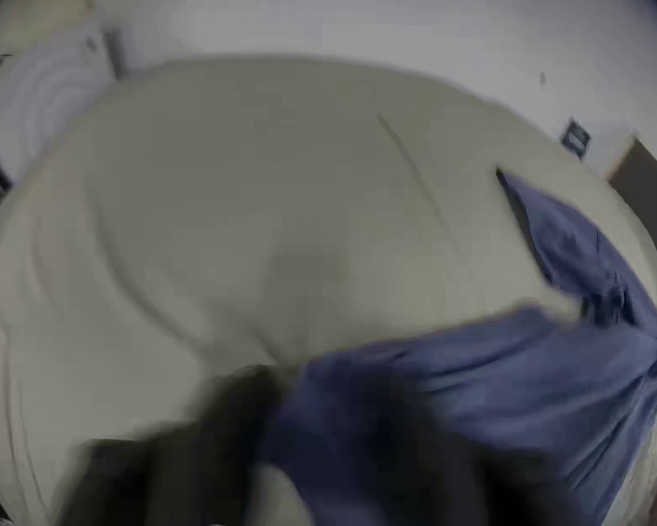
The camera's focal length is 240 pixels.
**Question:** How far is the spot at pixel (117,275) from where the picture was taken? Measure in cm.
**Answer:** 12.6 cm from the camera.

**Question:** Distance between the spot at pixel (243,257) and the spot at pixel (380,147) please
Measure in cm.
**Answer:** roughly 18.0 cm

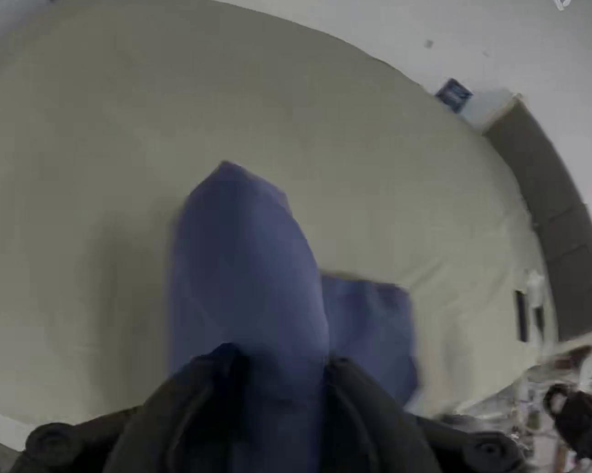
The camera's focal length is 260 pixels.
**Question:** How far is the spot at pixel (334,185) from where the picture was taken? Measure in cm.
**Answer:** 38.1 cm from the camera.

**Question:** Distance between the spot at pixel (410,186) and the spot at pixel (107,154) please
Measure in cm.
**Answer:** roughly 51.0 cm

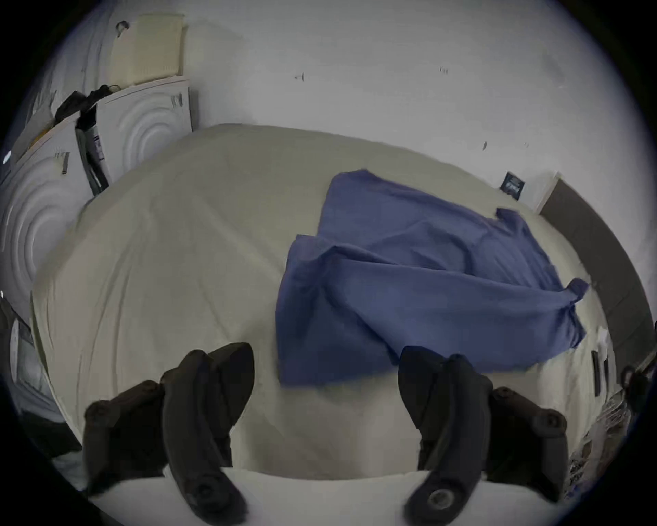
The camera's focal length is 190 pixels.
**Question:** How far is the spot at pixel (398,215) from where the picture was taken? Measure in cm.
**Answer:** 28.8 cm from the camera.

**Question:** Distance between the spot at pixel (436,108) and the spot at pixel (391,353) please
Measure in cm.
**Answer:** roughly 102.5 cm

